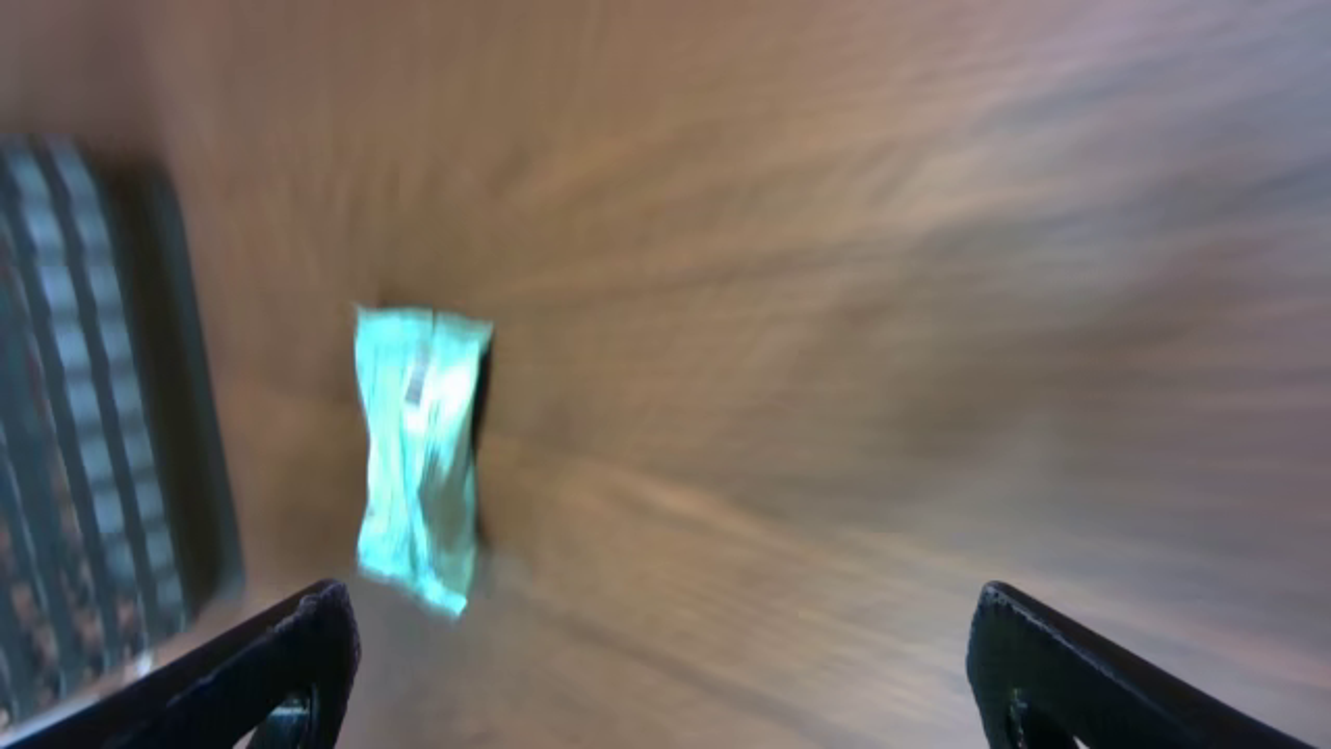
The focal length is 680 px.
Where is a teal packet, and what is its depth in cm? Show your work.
Position in the image: (423, 346)
Edges: (405, 588), (425, 310)
Size in pixels = sqrt((425 - 405)^2 + (588 - 310)^2) = 279 px
Real size ≈ 14.2 cm
Depth = focal length * real size / size in pixels = 680 * 14.2 / 279 = 34.6 cm
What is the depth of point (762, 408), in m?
0.229
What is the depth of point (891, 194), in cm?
19.4
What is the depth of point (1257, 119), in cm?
14.7
